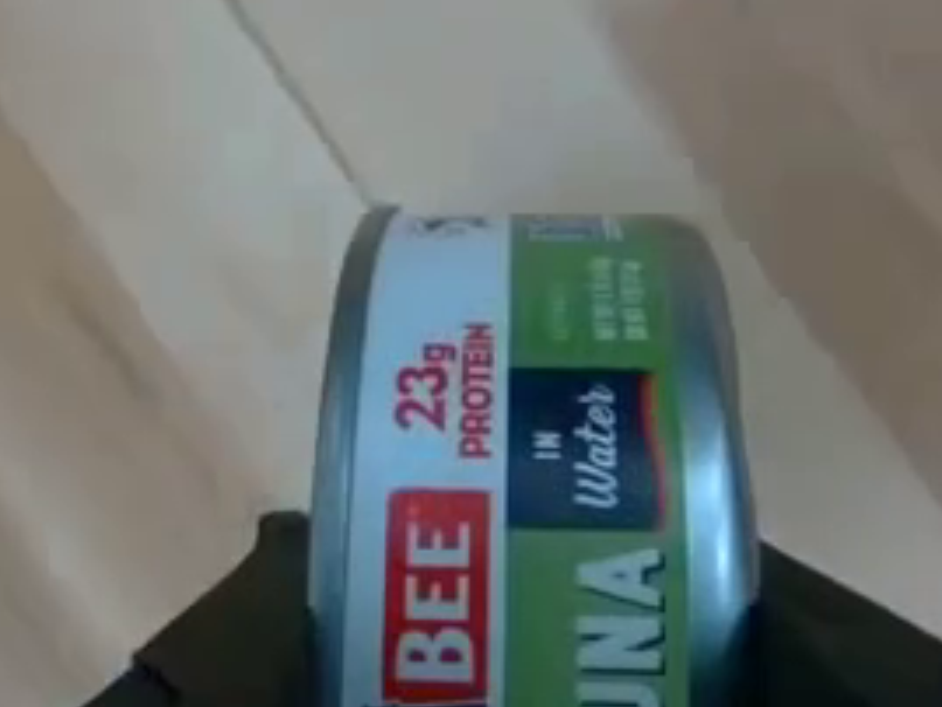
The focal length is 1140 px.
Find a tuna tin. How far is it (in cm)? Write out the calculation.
Pixel: (530, 565)
Edges: (313, 603), (747, 603)
Apparent span = 747 - 313 = 434 px
Physical span ≈ 3.2 cm
Distance = focal length · physical span / apparent span = 1140 · 3.2 / 434 = 8.4 cm
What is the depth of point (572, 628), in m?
0.081
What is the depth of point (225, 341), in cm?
18.3
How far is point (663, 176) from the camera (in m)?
0.160
